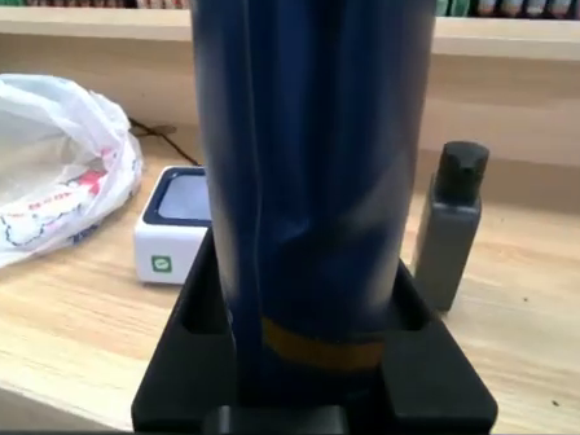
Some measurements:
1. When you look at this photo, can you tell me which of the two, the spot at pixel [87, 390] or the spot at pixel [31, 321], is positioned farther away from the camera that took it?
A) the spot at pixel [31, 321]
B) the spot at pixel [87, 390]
A
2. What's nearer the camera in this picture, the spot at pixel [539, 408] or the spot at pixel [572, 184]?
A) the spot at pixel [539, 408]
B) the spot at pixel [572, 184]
A
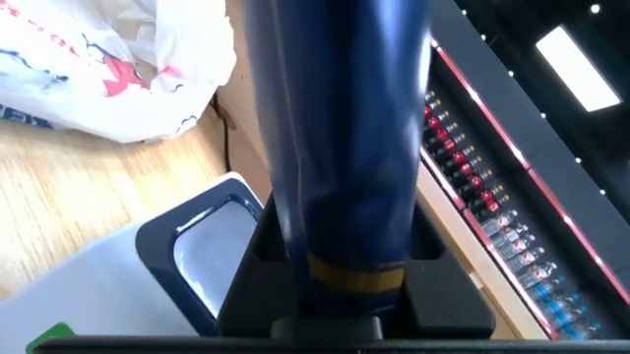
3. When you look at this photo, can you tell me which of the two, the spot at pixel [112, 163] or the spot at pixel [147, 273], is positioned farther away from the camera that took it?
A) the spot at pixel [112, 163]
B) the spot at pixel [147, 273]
A
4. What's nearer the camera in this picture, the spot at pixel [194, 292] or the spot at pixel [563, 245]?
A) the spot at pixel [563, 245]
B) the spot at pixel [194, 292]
B
